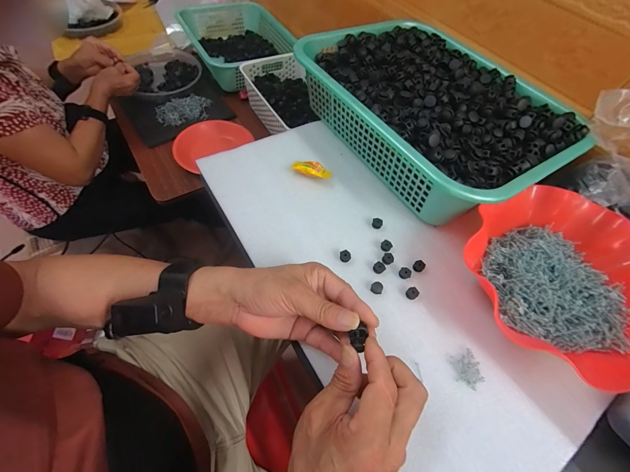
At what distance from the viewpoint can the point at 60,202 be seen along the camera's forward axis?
71.4 cm

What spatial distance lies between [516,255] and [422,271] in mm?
114

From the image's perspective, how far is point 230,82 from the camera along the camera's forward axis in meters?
0.841

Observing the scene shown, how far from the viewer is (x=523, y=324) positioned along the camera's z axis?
304 millimetres

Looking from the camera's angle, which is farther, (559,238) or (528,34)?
(528,34)

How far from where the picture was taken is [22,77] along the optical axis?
631 mm

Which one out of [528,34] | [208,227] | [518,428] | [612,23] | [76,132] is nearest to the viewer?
[518,428]

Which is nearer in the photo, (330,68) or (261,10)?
(330,68)

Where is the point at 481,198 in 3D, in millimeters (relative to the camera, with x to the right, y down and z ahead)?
(174, -39, 297)

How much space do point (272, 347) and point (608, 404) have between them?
16.68 inches

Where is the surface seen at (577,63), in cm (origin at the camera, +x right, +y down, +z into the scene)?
(36.9, -24.3, 40.0)

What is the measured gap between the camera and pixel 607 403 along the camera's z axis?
11.31 inches

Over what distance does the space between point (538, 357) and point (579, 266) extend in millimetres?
129

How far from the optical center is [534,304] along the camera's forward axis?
317 mm

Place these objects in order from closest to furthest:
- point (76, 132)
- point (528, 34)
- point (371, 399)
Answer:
point (371, 399)
point (528, 34)
point (76, 132)

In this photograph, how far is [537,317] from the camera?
30.9cm

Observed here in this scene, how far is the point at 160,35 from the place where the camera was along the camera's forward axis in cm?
101.9

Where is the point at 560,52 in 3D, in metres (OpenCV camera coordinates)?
(0.353, -0.264, 0.408)

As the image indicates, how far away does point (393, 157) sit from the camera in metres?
0.367

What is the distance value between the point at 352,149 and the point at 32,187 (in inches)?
29.29

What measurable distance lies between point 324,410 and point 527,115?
459 mm

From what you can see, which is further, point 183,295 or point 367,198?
point 367,198

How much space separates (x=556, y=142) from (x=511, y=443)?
37.0 cm
